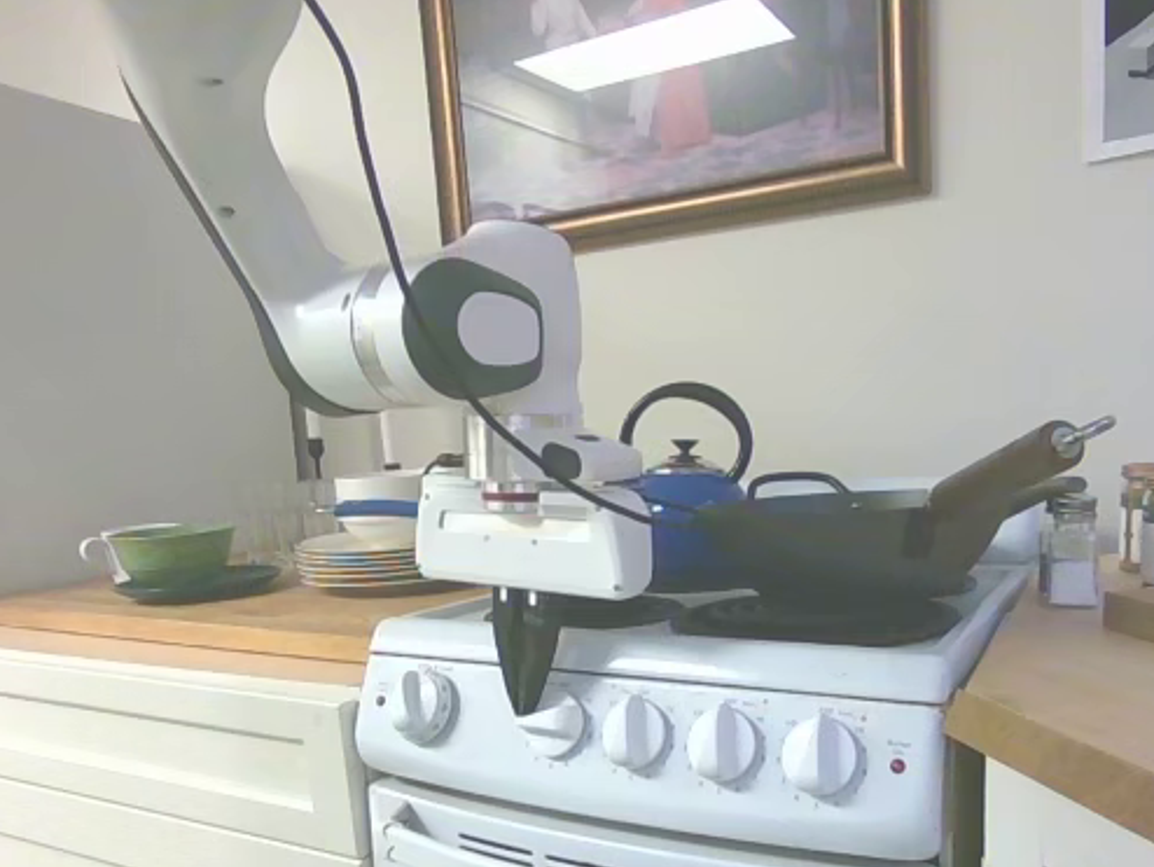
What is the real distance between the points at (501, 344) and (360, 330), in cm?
8.3
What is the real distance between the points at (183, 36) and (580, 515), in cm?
33.8
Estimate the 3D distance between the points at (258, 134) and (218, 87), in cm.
7.2
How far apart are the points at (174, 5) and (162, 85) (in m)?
0.057
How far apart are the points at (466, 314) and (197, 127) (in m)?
0.171
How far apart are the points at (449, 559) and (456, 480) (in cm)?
6.1
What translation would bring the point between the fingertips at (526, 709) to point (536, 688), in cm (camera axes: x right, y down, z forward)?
0.9, -1.7, -1.1
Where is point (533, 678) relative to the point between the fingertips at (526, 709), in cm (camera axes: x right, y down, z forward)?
0.8, -2.5, -1.6
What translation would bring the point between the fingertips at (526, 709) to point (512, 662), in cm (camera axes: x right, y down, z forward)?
-0.9, -3.7, -1.1
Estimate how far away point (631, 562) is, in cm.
62.6
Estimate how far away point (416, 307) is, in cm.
53.9
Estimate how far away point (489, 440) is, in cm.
63.5
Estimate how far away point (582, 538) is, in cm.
63.2
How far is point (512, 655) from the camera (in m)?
0.686
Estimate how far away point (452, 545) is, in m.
0.699
